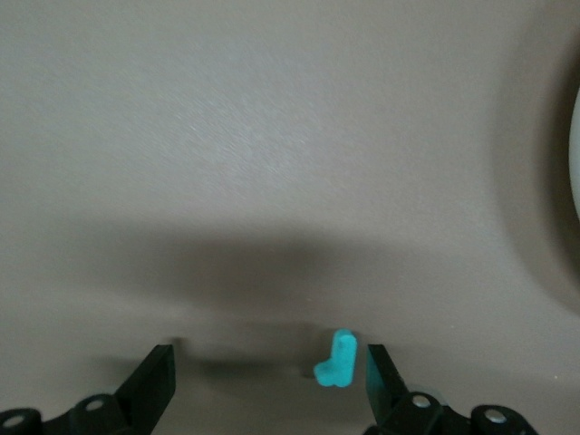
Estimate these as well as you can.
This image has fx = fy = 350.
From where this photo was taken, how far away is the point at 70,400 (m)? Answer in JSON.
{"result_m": 0.157}
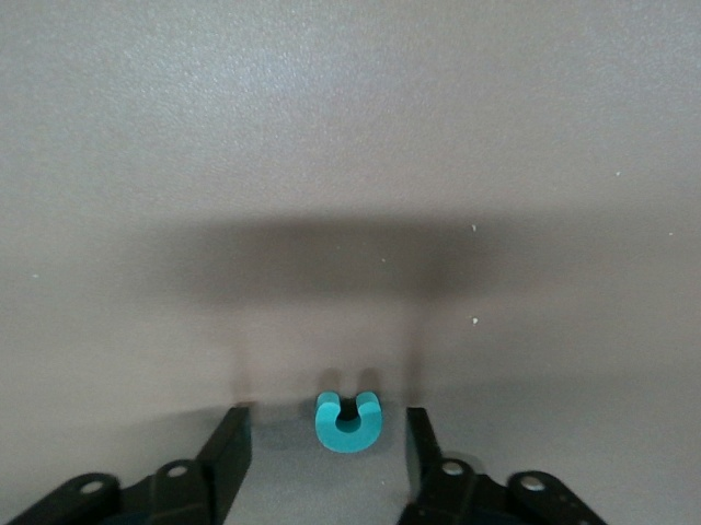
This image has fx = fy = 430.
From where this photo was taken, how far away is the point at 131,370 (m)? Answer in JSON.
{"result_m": 0.150}
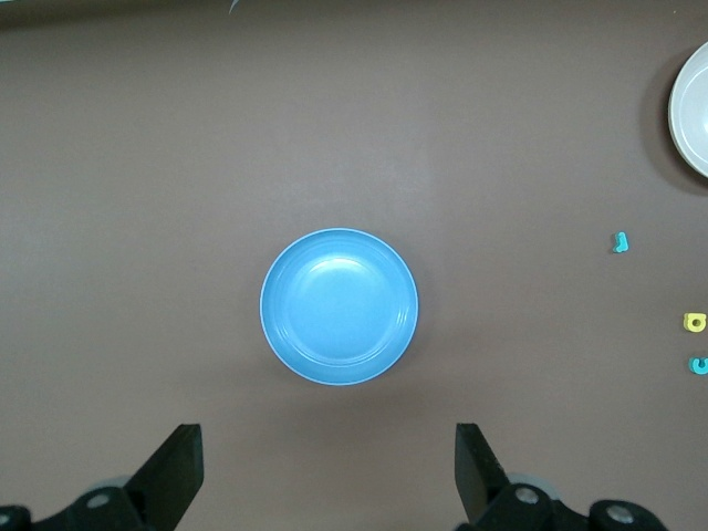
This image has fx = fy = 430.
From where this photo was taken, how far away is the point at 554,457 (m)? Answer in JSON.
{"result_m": 0.571}
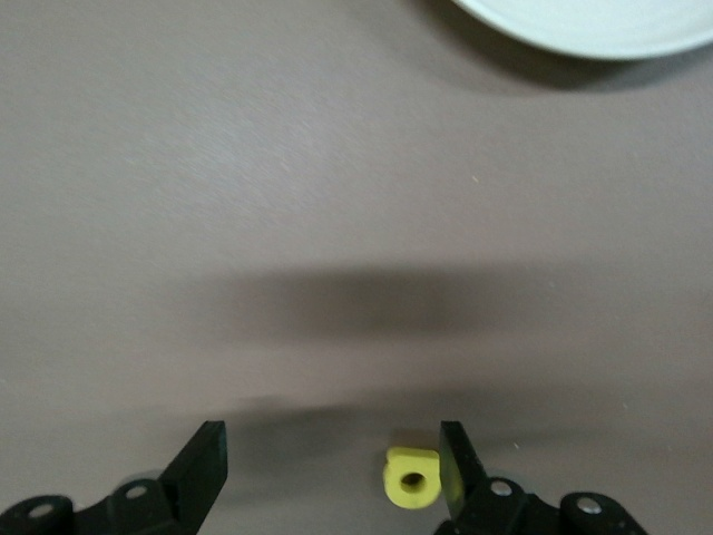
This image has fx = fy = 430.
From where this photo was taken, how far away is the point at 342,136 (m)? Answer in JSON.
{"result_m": 0.176}
